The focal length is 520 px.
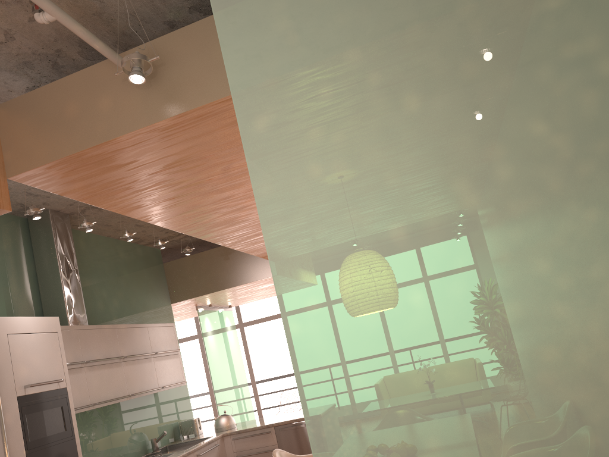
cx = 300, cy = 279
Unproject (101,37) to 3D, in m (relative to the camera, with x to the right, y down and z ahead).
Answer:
(-1.02, -1.24, 2.70)

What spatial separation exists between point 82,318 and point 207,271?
2.31 metres

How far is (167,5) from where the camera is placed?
2.57 metres

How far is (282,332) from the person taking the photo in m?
11.3

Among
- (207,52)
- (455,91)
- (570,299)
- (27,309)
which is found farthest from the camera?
(27,309)

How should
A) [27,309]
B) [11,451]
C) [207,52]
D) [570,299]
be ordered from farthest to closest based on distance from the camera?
[27,309] > [11,451] > [207,52] > [570,299]

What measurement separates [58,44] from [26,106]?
1.17 ft

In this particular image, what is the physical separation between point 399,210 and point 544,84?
1.18ft

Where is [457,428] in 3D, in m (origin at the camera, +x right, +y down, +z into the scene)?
(0.30, 0.29, 1.01)

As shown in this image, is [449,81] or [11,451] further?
[11,451]

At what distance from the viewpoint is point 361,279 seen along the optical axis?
1077 mm

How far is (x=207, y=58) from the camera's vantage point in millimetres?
2398

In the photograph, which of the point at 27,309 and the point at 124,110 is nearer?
the point at 124,110

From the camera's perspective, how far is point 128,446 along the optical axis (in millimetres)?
5504

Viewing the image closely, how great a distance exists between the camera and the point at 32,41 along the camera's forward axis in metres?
2.61

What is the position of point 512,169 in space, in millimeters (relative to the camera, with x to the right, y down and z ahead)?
(408, -212, 1011)

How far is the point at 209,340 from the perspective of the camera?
8.03 meters

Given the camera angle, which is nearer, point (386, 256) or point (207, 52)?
point (386, 256)

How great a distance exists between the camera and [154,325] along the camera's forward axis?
587cm

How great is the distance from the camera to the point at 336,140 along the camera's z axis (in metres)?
1.11

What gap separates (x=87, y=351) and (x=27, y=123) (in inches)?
100

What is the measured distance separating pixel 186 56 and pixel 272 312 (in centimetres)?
910

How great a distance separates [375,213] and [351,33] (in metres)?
0.39
